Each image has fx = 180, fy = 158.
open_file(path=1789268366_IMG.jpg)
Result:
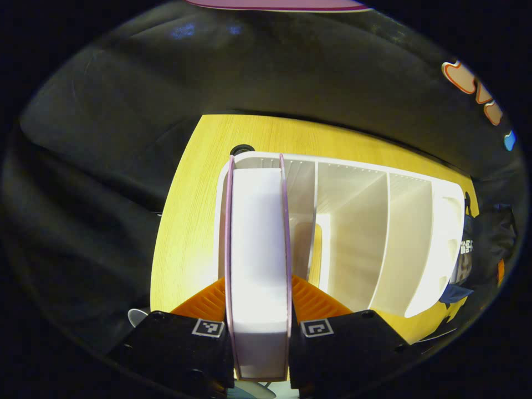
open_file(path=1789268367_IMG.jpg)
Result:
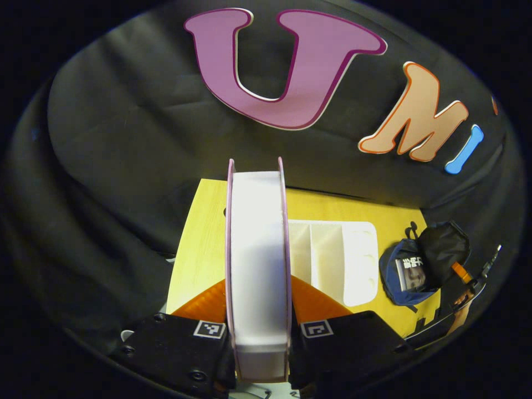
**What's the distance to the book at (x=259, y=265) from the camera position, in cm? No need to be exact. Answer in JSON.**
{"value_cm": 10}

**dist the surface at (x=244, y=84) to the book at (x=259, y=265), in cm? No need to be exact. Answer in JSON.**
{"value_cm": 30}

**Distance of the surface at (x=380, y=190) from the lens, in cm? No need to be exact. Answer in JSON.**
{"value_cm": 55}

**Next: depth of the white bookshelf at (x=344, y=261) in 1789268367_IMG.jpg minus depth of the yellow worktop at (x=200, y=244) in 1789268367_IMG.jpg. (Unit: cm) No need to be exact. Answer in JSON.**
{"value_cm": -11}

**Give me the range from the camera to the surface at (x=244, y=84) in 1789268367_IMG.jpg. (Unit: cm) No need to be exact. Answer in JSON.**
{"value_cm": 24}

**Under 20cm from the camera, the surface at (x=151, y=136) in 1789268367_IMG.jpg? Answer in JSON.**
{"value": false}

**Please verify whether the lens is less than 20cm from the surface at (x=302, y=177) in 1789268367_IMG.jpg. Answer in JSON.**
{"value": false}

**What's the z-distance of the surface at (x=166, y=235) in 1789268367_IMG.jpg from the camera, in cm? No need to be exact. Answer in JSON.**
{"value_cm": 58}

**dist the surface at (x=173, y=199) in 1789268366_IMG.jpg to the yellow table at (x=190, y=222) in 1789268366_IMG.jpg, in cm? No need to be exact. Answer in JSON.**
{"value_cm": 7}

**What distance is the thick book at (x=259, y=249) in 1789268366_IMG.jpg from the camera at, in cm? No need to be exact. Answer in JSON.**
{"value_cm": 10}

